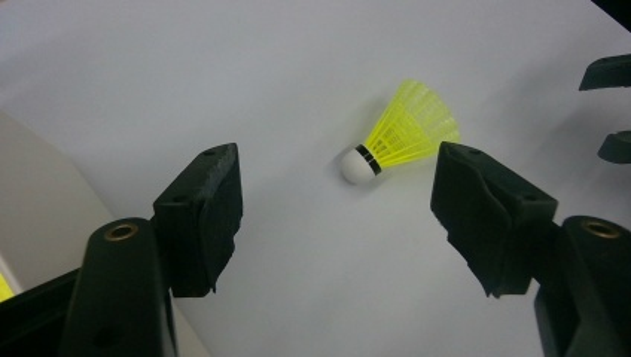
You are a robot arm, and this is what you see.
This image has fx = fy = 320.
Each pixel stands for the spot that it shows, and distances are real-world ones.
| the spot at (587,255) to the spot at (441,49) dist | 11.6 in |
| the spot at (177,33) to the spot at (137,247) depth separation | 8.1 in |
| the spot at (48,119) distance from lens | 9.2 in |
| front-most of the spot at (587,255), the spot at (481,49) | the spot at (587,255) |
